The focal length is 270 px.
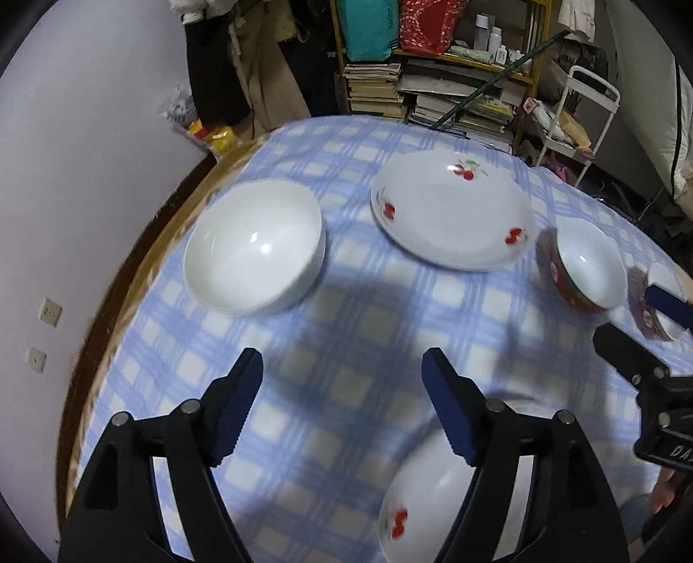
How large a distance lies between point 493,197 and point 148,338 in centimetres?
45.0

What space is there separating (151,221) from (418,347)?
110.0 cm

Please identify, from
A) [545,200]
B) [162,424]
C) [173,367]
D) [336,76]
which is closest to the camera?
[162,424]

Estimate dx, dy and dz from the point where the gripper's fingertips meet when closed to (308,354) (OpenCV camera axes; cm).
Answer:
(-2.9, 2.6, 8.8)

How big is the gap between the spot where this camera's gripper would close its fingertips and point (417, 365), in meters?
0.104

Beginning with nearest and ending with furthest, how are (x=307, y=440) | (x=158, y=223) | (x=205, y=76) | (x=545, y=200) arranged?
(x=307, y=440)
(x=545, y=200)
(x=205, y=76)
(x=158, y=223)

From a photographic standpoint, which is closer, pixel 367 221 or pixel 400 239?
pixel 400 239

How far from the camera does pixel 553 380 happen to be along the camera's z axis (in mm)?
181

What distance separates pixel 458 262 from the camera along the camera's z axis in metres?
0.237

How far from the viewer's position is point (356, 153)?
0.336 m

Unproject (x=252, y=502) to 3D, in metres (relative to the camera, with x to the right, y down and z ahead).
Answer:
(-0.077, 0.188, 0.160)

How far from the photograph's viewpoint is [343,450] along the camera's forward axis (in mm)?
183

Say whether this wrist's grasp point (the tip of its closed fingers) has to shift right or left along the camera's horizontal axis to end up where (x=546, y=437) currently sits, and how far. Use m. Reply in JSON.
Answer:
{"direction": "right", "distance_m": 0.063}

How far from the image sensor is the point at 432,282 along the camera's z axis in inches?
9.29

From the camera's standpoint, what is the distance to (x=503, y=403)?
0.069 metres

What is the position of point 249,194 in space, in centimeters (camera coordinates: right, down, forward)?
(-9.1, -8.5, 24.1)

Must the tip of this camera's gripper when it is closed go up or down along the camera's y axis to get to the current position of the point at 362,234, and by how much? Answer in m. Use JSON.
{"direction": "up", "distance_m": 0.082}

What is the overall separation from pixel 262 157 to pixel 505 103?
2.965 feet

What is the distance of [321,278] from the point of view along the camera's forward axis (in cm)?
24.8

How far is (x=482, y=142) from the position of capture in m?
0.801

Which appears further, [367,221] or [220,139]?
[220,139]

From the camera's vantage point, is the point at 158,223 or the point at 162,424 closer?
the point at 162,424

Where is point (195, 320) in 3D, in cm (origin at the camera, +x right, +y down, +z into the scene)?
(-15.3, 4.0, 24.7)

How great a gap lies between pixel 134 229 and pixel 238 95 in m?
0.642

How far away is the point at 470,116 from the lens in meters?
0.777

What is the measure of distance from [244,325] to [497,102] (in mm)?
1048

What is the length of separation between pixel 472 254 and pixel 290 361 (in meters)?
0.200
